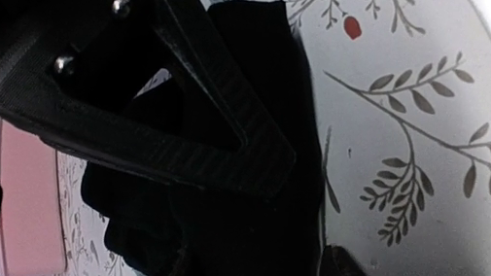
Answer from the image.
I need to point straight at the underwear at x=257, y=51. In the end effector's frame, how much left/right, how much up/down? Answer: 0.1 centimetres to the left, 5.5 centimetres up
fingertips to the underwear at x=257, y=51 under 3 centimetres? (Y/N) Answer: N
